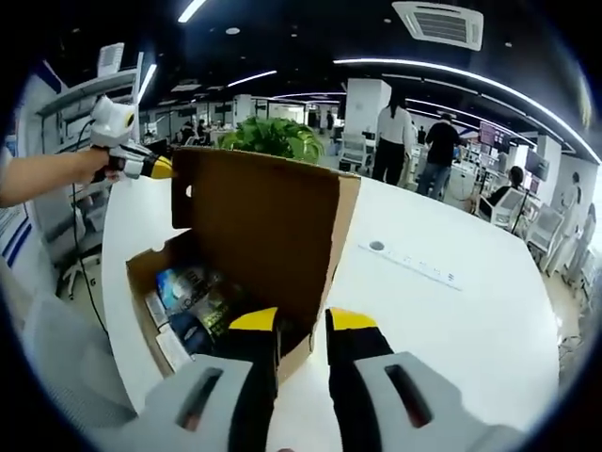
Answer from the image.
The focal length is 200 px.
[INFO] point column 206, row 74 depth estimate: 12.7 feet.
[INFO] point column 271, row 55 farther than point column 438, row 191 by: 3.4 feet.
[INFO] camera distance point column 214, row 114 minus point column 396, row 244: 16.3 feet.
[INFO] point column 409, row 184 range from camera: 9.3 feet.
